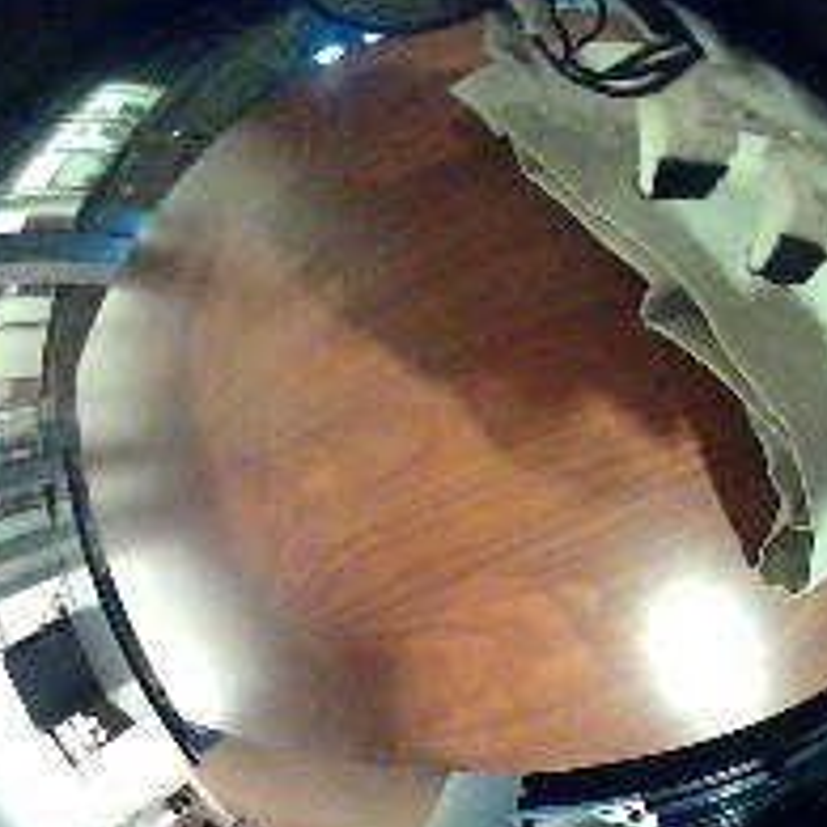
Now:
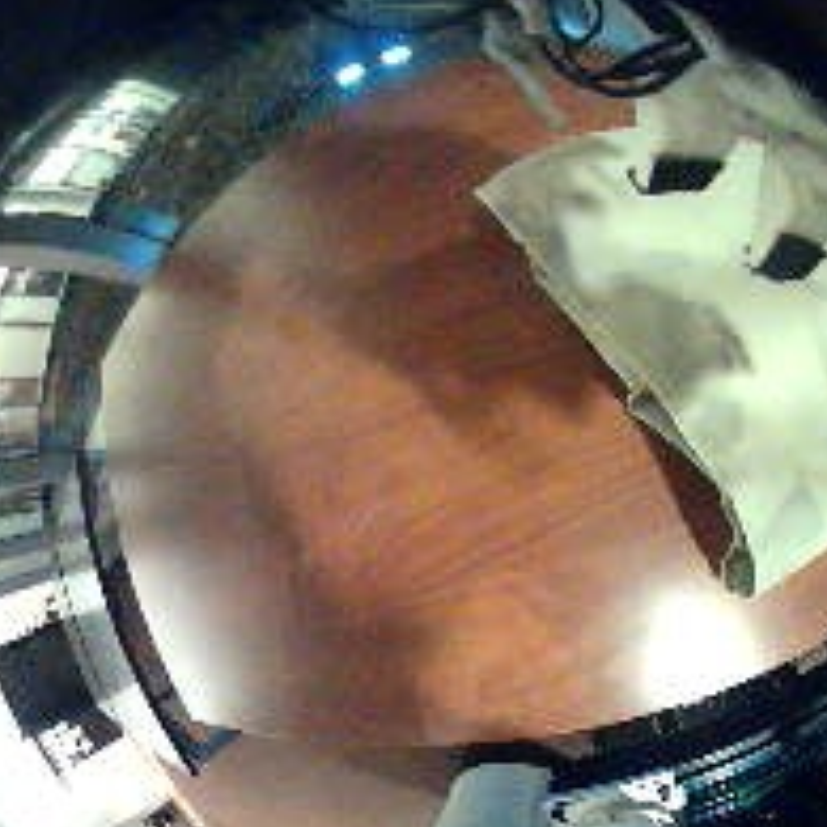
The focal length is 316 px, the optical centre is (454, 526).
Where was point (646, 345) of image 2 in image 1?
moved
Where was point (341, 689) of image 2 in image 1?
[299, 706]
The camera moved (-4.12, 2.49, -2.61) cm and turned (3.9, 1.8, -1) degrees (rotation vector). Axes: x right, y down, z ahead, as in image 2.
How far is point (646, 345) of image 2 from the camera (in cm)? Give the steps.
In image 1: it moved, so can't triangulate
Depth by eye ≈ 11.1 cm
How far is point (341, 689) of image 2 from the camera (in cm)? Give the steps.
In image 1: (299, 706)
Lens distortion: too large to triangulate
Depth by eye ≈ 22.2 cm
